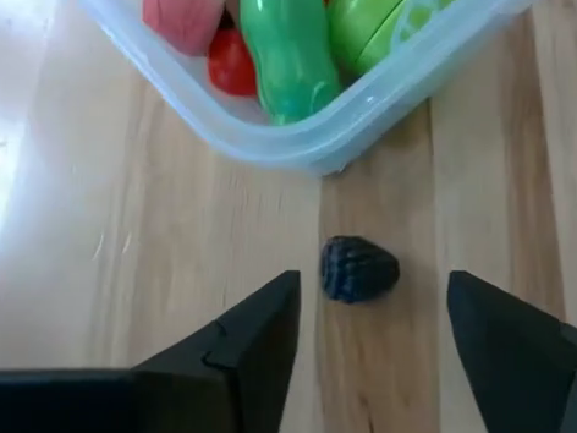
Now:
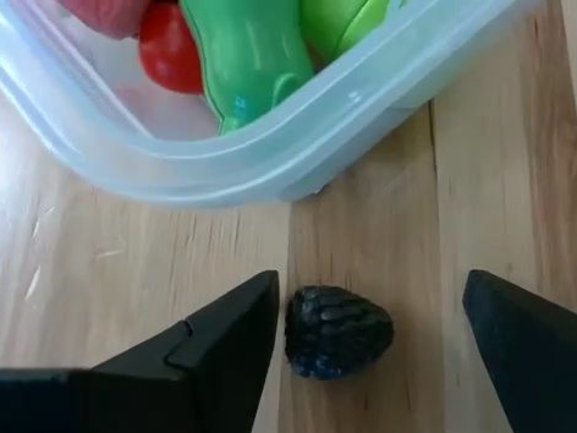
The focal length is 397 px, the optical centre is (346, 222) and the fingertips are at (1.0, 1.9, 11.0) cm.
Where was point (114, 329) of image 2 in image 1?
[189, 278]
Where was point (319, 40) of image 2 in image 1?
[343, 54]
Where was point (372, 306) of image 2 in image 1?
[383, 250]
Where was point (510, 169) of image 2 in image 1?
[490, 151]
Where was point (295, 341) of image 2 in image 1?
[327, 277]
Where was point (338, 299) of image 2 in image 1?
[358, 243]
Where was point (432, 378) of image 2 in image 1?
[427, 305]
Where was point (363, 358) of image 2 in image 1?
[376, 289]
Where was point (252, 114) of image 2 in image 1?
[296, 111]
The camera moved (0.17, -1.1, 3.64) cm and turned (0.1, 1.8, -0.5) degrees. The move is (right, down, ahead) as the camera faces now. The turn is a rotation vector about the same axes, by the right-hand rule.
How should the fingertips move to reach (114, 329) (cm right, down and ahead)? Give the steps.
In image 1: (189, 278)
Lens distortion: small
Without the rotation = (189, 278) rotated by (-0.1, -1.8, 0.5) degrees = (174, 278)
Disparity in x = 174 - 114 = 60 px
Pixels from centre = 174 - 346 = -172 px
Depth = (focal length × move right - pixels from centre × move ahead) / disparity = (397 × 0.17 - (-172) × 3.64) / 60 = (67.49 - (-626.08)) / 60 = 693.57 / 60 = 11.6 cm
Right of the camera = (x - centre x) × depth / focal length = (114 - 346) × 11.6 / 397 = -6.8 cm
Down from the camera = (y - centre y) × depth / focal length = (329 - 222) × 11.6 / 397 = 3.1 cm
From the fingertips = (right, down, depth) - fingertips = (-6.8, 3.1, 11.6) - (1.0, 1.9, 11.0) = (-7.8, 1.2, 0.6) cm
Between the fingers? no
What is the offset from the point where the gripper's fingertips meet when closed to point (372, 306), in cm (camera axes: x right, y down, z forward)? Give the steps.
In image 1: (383, 250)
Lens distortion: small
Without the rotation = (383, 250) rotated by (-0.1, -1.8, 0.5) degrees = (370, 251)
Disparity in y = 251 - 306 = -55 px
Pixels from centre = 251 - 222 = 29 px
Depth = (focal length × move down - pixels from centre × move ahead) / disparity = (397 × (-1.1) - 29 × 3.64) / (-55) = (-436.7 - 105.56) / (-55) = -542.26 / (-55) = 9.9 cm
Right of the camera = (x - centre x) × depth / focal length = (372 - 346) × 9.9 / 397 = 0.6 cm
Down from the camera = (y - centre y) × depth / focal length = (306 - 222) × 9.9 / 397 = 2.1 cm
From the fingertips = (right, down, depth) - fingertips = (0.6, 2.1, 9.9) - (1.0, 1.9, 11.0) = (-0.4, 0.2, -1.1) cm
Between the fingers? yes
